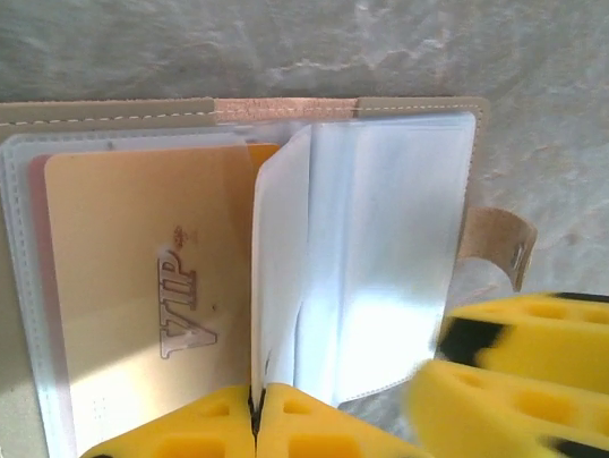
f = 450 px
### quick one: gripper goes right, does it move toward the gold credit card at (146, 310)? Return JSON.
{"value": false}

### Does a 31 mm forward stroke of the gripper carry the fingertips past the gold credit card at (146, 310)? Return JSON.
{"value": true}

### In the image, which vertical direction moves the gripper toward the gold credit card at (146, 310)? Return JSON.
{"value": "up"}

